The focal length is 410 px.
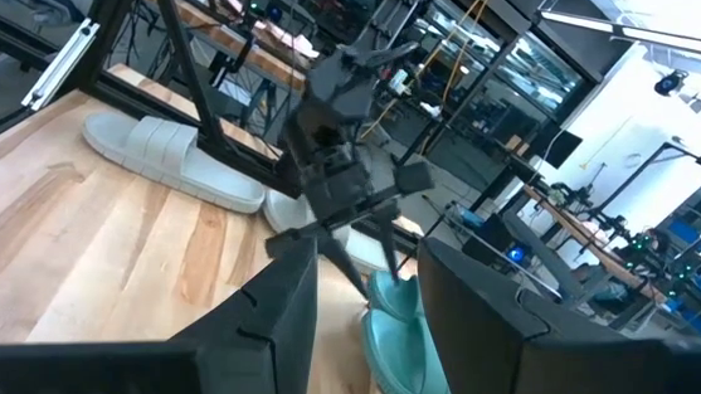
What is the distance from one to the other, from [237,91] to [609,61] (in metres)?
4.580

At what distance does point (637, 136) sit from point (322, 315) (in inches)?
220.27

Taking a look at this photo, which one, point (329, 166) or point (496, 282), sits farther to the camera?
point (329, 166)

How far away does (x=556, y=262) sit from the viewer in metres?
3.364

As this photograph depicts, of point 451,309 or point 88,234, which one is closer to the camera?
point 451,309

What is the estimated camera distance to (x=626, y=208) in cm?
383.8

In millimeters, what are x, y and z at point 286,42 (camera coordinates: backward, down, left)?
(-1818, -699, 290)

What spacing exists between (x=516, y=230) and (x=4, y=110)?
12.318ft

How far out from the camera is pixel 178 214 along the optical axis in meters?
0.518

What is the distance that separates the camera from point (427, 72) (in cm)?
485.5

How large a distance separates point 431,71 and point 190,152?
15.193ft

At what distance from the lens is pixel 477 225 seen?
428.4 cm

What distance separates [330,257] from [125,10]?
1.550 ft

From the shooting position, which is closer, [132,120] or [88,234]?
[88,234]

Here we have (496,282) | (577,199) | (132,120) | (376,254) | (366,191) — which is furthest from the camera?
(577,199)

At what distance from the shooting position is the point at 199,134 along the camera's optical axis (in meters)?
0.686

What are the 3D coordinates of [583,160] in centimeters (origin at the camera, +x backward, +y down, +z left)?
(-507.5, -45.1, -285.5)

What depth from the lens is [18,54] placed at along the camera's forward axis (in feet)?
1.877

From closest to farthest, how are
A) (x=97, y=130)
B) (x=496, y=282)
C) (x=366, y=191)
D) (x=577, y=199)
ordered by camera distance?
(x=496, y=282), (x=366, y=191), (x=97, y=130), (x=577, y=199)

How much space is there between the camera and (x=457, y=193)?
517.9 centimetres

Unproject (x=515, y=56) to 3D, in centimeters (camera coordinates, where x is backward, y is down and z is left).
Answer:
(-479.4, -165.6, -193.3)

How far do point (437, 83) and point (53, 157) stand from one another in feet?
15.857

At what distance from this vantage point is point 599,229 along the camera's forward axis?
351.2cm
